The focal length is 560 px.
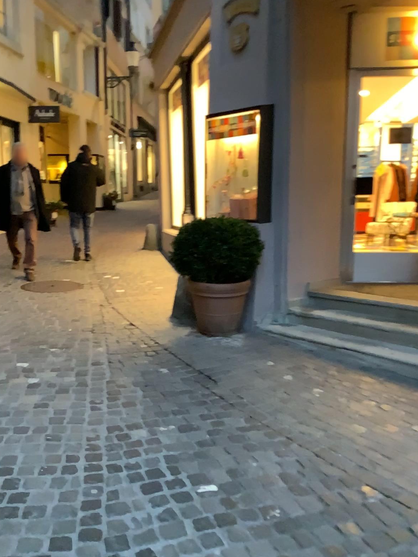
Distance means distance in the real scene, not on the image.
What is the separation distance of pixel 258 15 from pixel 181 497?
4042mm

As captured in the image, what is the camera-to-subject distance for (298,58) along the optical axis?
4899 mm

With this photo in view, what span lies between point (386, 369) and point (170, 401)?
1.57 m

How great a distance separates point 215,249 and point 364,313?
4.37ft

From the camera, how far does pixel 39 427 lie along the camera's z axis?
292cm

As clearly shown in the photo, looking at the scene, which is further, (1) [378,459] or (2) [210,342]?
(2) [210,342]

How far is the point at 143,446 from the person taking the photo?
276cm

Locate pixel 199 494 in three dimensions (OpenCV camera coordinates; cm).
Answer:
(-4, 91, 234)

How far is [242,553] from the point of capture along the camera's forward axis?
6.48 ft

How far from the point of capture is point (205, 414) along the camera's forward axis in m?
3.18

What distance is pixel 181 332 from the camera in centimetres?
482

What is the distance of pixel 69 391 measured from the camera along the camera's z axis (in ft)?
11.3

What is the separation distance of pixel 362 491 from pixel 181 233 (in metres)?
2.75

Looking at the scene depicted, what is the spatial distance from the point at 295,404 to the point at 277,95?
2.64 m

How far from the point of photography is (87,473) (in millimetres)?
2485

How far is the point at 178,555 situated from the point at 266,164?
354cm

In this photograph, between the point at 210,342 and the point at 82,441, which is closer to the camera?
the point at 82,441

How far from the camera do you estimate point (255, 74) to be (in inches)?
190

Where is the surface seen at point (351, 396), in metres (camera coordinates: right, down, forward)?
(0.89, 0.74, 3.51)

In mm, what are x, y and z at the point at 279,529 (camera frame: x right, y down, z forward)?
(270, 957, 2123)
